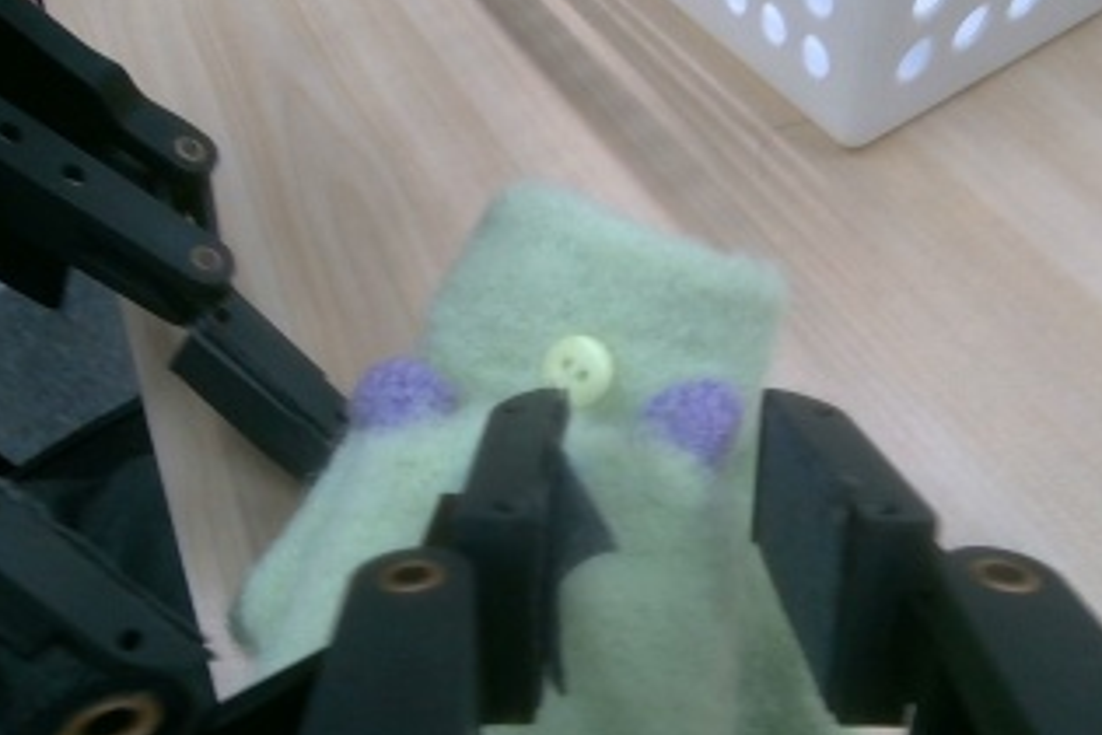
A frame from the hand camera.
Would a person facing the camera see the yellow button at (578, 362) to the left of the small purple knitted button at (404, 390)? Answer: yes
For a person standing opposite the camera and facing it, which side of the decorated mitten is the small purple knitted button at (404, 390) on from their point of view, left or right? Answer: right
